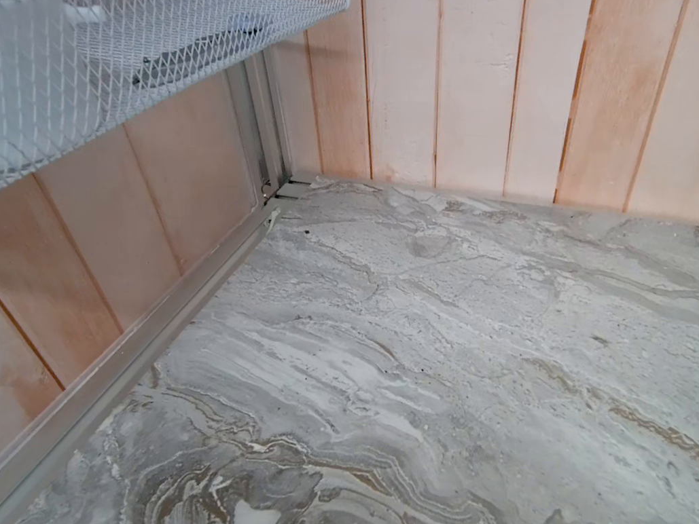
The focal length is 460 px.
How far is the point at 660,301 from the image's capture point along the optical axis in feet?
0.871

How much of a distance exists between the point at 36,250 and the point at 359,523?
0.242m

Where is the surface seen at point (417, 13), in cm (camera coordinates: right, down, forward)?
(6.0, -18.8, 39.5)

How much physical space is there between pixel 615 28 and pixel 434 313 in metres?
0.255

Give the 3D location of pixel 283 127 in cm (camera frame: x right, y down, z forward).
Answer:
(-5.8, -11.8, 48.1)

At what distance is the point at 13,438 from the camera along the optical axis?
0.962ft

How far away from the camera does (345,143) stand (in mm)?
474

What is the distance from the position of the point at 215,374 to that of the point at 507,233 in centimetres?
22.6

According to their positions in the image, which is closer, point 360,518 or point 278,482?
point 360,518

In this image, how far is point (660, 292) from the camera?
0.272m

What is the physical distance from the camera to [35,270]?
306 mm

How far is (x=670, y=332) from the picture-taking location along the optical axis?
242 millimetres

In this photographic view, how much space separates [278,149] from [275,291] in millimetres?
194

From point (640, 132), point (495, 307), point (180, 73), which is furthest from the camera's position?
point (640, 132)

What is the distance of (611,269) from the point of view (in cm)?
29.6

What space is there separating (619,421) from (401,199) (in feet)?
0.822

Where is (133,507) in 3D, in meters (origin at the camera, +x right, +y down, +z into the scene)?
(-0.093, 0.102, 0.211)

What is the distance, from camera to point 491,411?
218 mm

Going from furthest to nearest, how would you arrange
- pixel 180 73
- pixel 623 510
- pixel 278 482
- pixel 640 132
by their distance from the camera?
pixel 640 132 > pixel 180 73 > pixel 278 482 > pixel 623 510

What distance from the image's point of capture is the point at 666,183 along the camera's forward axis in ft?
1.196

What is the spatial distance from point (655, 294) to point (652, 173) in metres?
0.146

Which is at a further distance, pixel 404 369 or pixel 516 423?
pixel 404 369

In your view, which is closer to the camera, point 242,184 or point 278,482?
point 278,482
